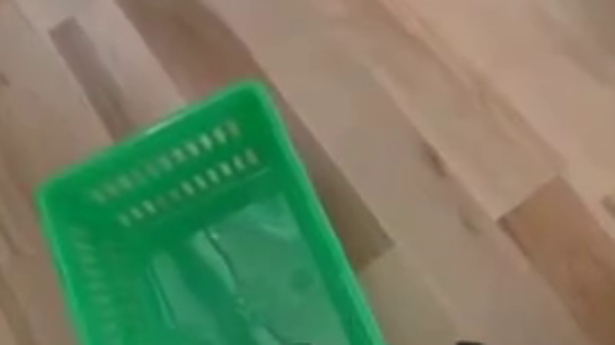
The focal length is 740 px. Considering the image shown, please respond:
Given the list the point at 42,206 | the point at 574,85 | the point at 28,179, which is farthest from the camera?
the point at 28,179

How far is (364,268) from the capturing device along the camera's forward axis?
355 millimetres

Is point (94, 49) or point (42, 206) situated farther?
point (94, 49)

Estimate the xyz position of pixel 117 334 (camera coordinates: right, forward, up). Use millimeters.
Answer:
(-85, 328, -73)

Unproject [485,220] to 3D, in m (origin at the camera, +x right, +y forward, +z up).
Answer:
(0.085, 0.352, -0.023)

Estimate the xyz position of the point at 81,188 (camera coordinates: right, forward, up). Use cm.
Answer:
(-10.4, 34.3, -0.8)

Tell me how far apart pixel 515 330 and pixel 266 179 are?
14.1cm

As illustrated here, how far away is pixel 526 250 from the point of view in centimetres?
34.3

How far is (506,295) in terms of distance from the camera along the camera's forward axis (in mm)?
337

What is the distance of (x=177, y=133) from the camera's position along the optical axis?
1.120 feet

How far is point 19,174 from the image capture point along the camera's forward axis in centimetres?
41.3

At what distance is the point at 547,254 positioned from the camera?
0.340m

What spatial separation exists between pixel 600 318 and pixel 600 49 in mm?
136

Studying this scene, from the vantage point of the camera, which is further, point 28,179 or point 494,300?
point 28,179

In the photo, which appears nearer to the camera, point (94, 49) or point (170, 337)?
point (170, 337)

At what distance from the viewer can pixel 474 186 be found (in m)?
0.359

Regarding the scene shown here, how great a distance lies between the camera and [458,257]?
34.8 cm

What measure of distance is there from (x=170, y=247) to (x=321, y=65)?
4.91 inches

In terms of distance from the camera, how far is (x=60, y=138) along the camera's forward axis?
0.417 meters

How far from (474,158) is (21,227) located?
24.1 cm

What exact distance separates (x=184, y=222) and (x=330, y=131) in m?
0.088

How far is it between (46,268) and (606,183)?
284 mm

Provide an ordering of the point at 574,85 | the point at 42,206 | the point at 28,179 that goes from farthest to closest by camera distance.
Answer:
1. the point at 28,179
2. the point at 574,85
3. the point at 42,206
